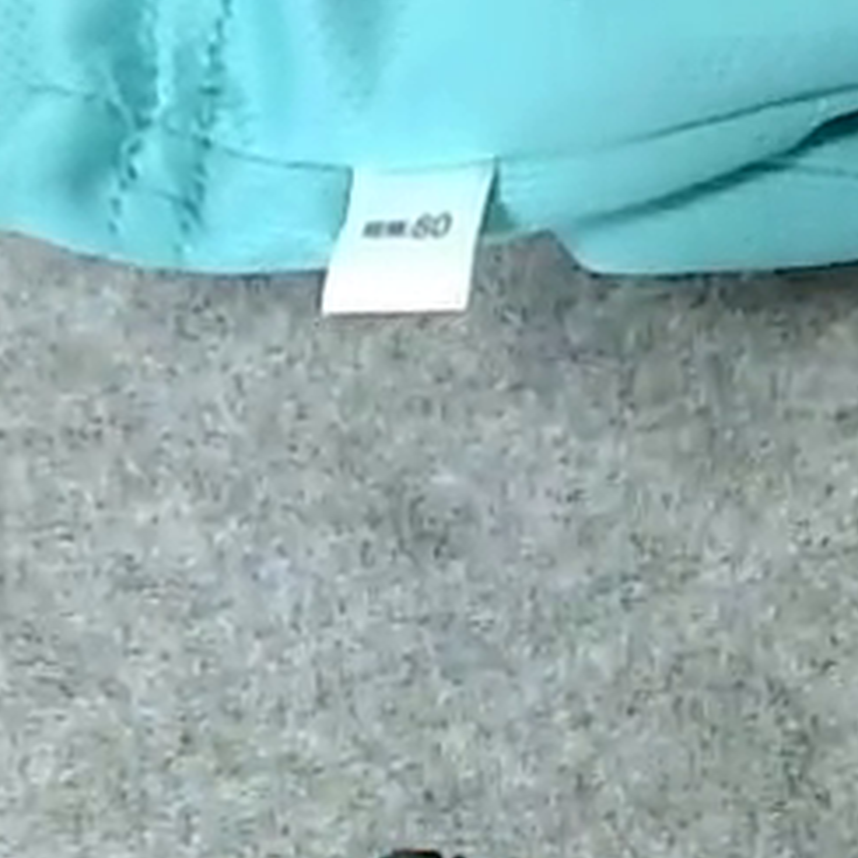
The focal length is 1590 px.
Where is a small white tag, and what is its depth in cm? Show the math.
Position in the image: (404, 246)
Edges: (337, 239), (478, 239)
Size in the image = 478 - 337 = 141 px
Physical size ≈ 1.4 cm
Depth = focal length × physical size / size in the image = 1590 × 1.4 / 141 = 15.8 cm
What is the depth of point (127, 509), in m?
0.183
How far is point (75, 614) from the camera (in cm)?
18.8
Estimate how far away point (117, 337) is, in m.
0.177
